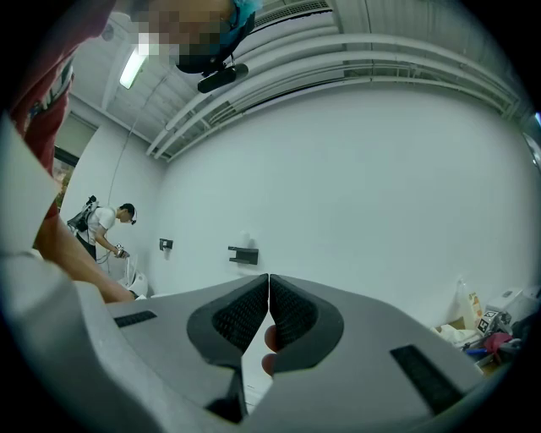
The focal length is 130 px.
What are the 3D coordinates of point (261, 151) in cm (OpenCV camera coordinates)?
(-8.1, -48.9, 95.9)

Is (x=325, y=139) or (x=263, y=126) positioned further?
(x=263, y=126)

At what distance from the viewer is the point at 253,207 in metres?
0.84

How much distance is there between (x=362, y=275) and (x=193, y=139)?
2369 mm

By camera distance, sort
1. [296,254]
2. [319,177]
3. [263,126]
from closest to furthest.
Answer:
[296,254] < [319,177] < [263,126]

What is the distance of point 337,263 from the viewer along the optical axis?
546mm

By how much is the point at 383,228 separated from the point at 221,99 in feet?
5.55

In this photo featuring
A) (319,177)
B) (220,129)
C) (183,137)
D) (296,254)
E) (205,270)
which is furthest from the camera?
(183,137)

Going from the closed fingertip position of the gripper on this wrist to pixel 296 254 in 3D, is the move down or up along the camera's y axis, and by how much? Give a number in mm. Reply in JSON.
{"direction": "down", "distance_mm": 166}

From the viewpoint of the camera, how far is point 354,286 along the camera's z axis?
0.48 m

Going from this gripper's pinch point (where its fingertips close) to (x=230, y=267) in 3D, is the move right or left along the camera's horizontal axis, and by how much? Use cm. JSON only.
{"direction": "left", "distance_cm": 26.8}

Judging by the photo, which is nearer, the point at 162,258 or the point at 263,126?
the point at 263,126

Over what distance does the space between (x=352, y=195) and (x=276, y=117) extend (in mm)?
989

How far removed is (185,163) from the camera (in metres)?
1.57

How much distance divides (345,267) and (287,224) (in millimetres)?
369

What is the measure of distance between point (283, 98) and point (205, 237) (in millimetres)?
1451

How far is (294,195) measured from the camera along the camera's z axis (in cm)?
73.9

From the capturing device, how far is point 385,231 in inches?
19.21

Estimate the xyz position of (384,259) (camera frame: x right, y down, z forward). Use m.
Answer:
(0.521, 0.214, 0.458)

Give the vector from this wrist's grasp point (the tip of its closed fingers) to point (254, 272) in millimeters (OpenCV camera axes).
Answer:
(-98, 301, 603)

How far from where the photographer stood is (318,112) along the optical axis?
0.85 m

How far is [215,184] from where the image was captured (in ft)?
3.56

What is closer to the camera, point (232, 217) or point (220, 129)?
point (232, 217)

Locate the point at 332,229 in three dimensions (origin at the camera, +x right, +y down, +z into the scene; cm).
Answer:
(30.5, 8.3, 60.0)

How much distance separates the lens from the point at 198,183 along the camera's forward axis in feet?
4.04

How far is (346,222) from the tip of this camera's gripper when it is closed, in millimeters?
606

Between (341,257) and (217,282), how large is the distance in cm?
80.4
